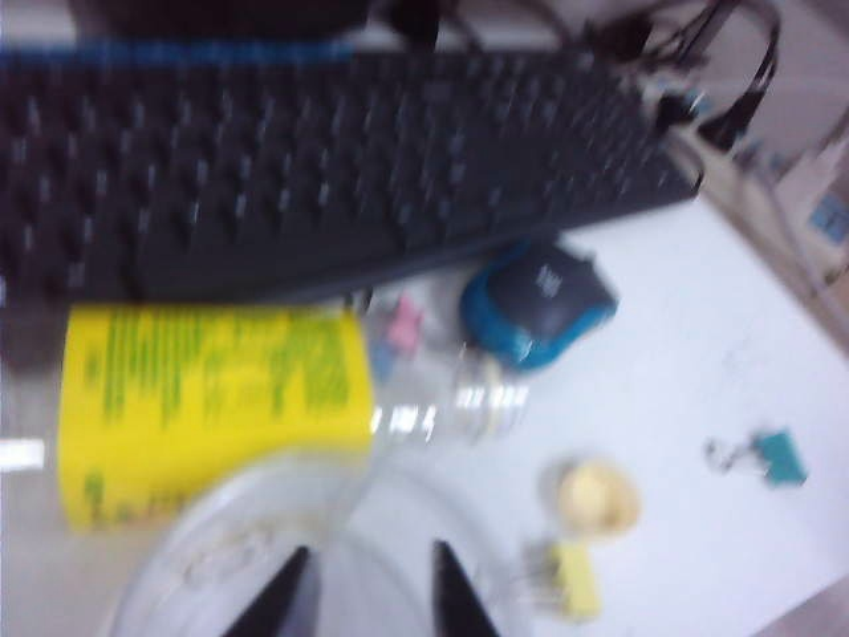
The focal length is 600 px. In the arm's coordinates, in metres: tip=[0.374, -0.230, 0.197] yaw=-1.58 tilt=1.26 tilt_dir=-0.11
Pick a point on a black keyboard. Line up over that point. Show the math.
Black keyboard: pixel (202, 171)
Where the gripper would land: below the picture
Error right in the picture ≈ -0.070 m
Error up in the picture ≈ 0.176 m
Picture right, in the arm's axes = (cos(yaw), sin(yaw)) = (cos(-1.58), sin(-1.58)) = (-0.009, -1.000)
Picture up, in the arm's axes = (-sin(yaw), cos(yaw)) = (1.000, -0.009)
Move = error right × picture right + error up × picture up = -0.070 × (-0.009, -1.000) + 0.176 × (1.000, -0.009) = (0.177, 0.068) m
New position = tip + move = (0.374, -0.230) + (0.177, 0.068) = (0.551, -0.162) m
Length of the move = √(0.177² + 0.068²) = 0.190 m
Lined up before the move (within 0.02 m)? 0.190 ≥ 0.02, so no
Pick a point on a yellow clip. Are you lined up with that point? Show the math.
Yellow clip: pixel (576, 580)
Where the gripper would land: below the picture
Error right in the picture ≈ 0.101 m
Error up in the picture ≈ 0.045 m
Picture right, in the arm's axes = (cos(yaw), sin(yaw)) = (cos(-1.58), sin(-1.58)) = (-0.009, -1.000)
Picture up, in the arm's axes = (-sin(yaw), cos(yaw)) = (1.000, -0.009)
Move = error right × picture right + error up × picture up = 0.101 × (-0.009, -1.000) + 0.045 × (1.000, -0.009) = (0.044, -0.101) m
New position = tip + move = (0.374, -0.230) + (0.044, -0.101) = (0.418, -0.331) m
Length of the move = √(0.044² + (-0.101)²) = 0.110 m
Lined up (within 0.02 m)? 0.110 ≥ 0.02, so no
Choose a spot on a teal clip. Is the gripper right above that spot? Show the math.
Teal clip: pixel (774, 451)
Where the gripper would land: below the picture
Error right in the picture ≈ 0.222 m
Error up in the picture ≈ 0.122 m
Picture right, in the arm's axes = (cos(yaw), sin(yaw)) = (cos(-1.58), sin(-1.58)) = (-0.009, -1.000)
Picture up, in the arm's axes = (-sin(yaw), cos(yaw)) = (1.000, -0.009)
Move = error right × picture right + error up × picture up = 0.222 × (-0.009, -1.000) + 0.122 × (1.000, -0.009) = (0.120, -0.223) m
New position = tip + move = (0.374, -0.230) + (0.120, -0.223) = (0.494, -0.453) m
Length of the move = √(0.120² + (-0.223)²) = 0.253 m
Lined up (within 0.02 m)? 0.253 ≥ 0.02, so no
